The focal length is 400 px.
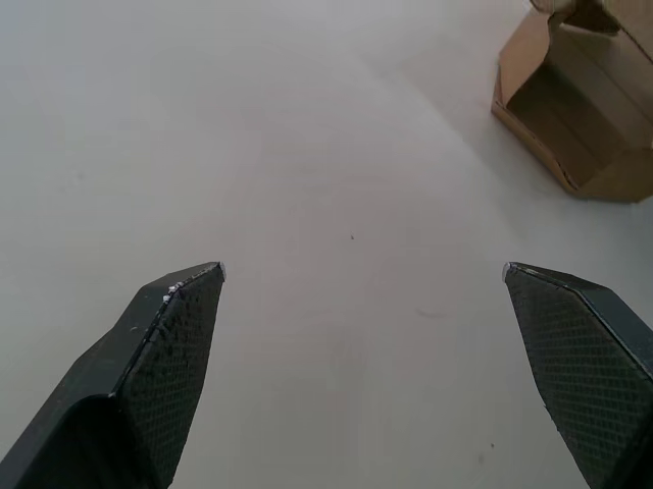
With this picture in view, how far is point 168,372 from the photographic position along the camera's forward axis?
0.221 feet

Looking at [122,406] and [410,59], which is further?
[410,59]

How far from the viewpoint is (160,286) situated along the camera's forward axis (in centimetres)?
7.3

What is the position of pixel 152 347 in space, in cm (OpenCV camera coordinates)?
(-2.7, 1.7, 6.2)

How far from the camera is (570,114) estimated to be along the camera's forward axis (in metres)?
0.212

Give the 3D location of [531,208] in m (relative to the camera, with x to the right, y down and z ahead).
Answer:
(0.091, -0.015, 0.180)

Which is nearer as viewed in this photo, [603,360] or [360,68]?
[603,360]

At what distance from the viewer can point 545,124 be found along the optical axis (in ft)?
0.665

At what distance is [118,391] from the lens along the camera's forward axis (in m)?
0.055

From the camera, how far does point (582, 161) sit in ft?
0.638

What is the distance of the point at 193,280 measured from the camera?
0.263ft

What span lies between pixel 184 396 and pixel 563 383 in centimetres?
7.1

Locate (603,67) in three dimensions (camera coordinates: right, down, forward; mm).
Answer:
(167, -106, 241)

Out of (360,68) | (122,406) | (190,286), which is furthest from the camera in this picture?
(360,68)

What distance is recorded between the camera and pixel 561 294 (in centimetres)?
7.7

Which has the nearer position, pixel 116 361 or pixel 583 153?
pixel 116 361

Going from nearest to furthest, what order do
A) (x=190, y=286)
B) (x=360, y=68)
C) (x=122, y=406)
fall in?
1. (x=122, y=406)
2. (x=190, y=286)
3. (x=360, y=68)

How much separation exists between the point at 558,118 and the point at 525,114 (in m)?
0.020

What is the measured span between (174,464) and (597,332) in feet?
0.247

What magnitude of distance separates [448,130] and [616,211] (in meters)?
0.093

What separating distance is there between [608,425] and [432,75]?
177 mm

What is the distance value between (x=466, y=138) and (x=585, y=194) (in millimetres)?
63

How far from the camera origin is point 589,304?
0.070m
